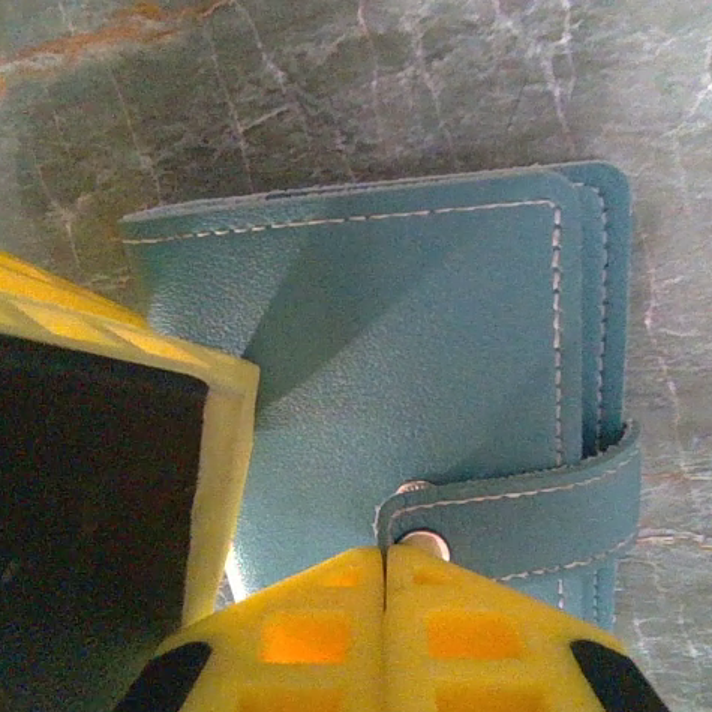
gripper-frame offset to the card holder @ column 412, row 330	0.4 cm to the right / 3.8 cm up / 1.2 cm forward
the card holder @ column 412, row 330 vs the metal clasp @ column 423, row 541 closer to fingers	the metal clasp
